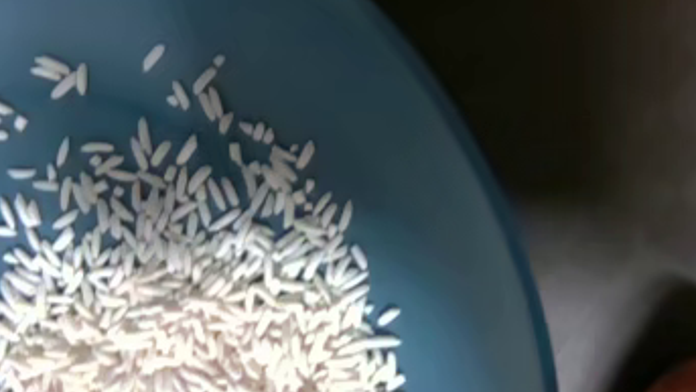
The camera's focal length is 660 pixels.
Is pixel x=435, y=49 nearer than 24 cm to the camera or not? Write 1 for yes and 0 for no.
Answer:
1
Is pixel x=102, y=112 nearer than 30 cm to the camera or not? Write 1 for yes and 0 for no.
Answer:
1
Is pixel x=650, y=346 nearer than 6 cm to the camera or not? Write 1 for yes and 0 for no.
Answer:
0
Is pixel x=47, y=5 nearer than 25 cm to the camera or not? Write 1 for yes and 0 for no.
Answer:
1
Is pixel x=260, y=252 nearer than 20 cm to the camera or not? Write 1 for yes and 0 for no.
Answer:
1
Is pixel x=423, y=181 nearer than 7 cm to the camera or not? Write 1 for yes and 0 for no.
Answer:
0
